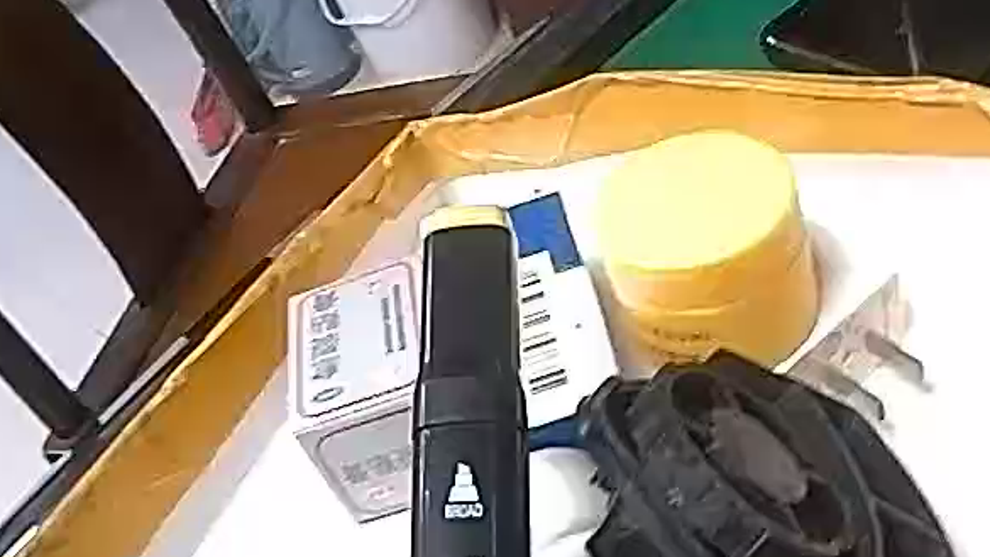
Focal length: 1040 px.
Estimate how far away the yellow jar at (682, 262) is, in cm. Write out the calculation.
True size ≈ 3.8 cm
Edge pixels: (607, 281), (806, 231)
Size in pixels = sqrt((806 - 607)^2 + (281 - 231)^2) = 205 px
Distance from the camera = focal length * true size / size in pixels = 1040 * 3.8 / 205 = 19.3 cm
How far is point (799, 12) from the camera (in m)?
0.305
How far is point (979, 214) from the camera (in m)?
0.202
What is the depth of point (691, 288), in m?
0.181
